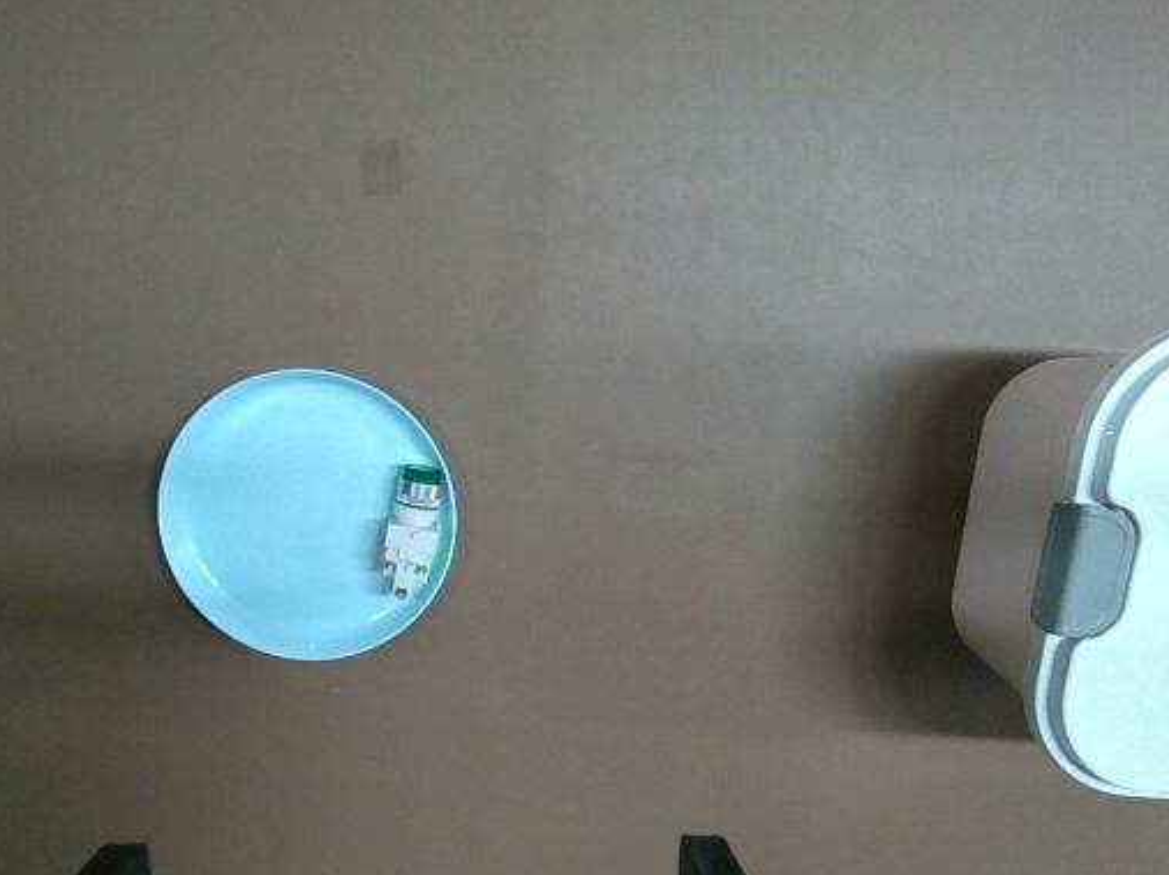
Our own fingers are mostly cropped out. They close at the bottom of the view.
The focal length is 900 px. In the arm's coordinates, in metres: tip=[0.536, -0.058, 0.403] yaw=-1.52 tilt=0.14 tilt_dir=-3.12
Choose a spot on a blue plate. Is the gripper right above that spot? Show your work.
Blue plate: pixel (280, 472)
Spot straight below the gripper: (463, 469)
Gap right in the image ≈ -0.115 m
Gap up in the image ≈ 0.001 m
Image right, in the arm's axes = (cos(yaw), sin(yaw)) = (cos(-1.52), sin(-1.52)) = (0.051, -0.999)
Image up, in the arm's axes = (-sin(yaw), cos(yaw)) = (0.999, 0.051)
Move = gap right × image right + gap up × image up = -0.115 × (0.051, -0.999) + 0.001 × (0.999, 0.051) = (-0.005, 0.115) m
New position = tip + move = (0.536, -0.058) + (-0.005, 0.115) = (0.531, 0.057) m
Length of the move = √((-0.005)² + 0.115²) = 0.115 m
Lined up (within 0.02 m)? 0.115 ≥ 0.02, so no
